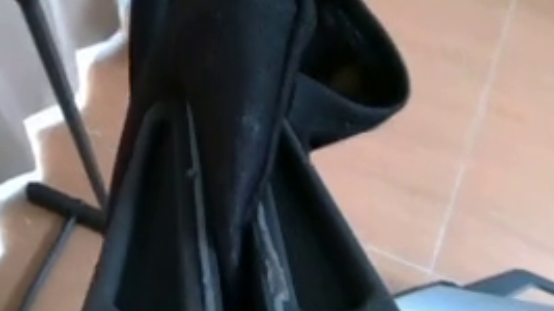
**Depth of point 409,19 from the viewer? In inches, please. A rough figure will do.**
Estimated at 62 inches.

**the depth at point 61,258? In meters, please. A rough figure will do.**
1.27 meters from the camera.

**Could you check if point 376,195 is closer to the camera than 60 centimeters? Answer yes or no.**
No.

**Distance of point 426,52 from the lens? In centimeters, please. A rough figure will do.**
It's 155 centimeters away.

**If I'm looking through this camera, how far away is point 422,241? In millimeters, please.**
Depth: 1357 millimeters.

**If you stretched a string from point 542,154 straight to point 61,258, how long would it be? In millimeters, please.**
I get 979 millimeters.

